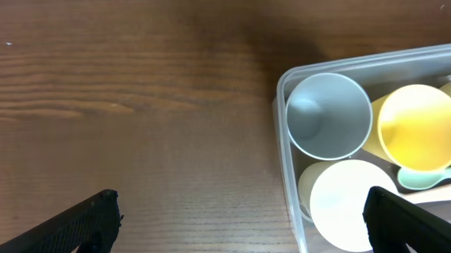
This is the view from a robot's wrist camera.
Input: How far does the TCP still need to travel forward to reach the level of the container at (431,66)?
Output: 17.7 cm
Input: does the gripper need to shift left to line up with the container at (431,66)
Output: no
